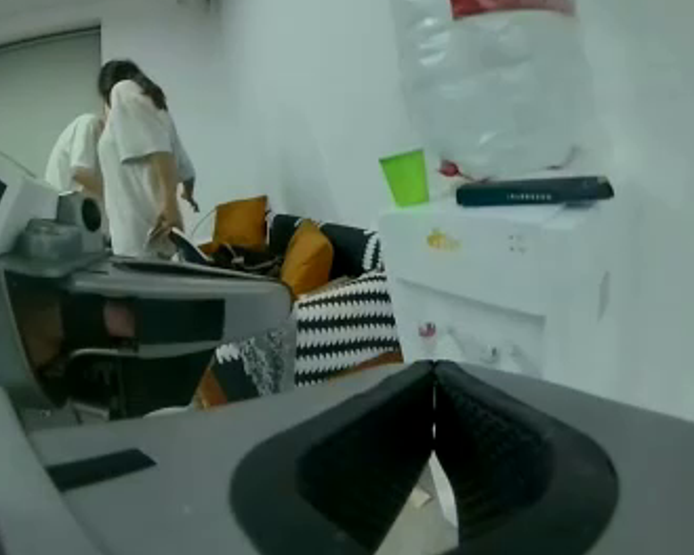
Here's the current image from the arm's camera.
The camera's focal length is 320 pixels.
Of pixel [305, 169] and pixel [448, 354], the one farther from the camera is pixel [305, 169].
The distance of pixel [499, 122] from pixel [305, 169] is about 130 cm.
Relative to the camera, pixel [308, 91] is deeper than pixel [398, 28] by 90 cm.
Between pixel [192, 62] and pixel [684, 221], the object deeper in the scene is pixel [192, 62].
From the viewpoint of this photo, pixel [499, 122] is 30 cm away.
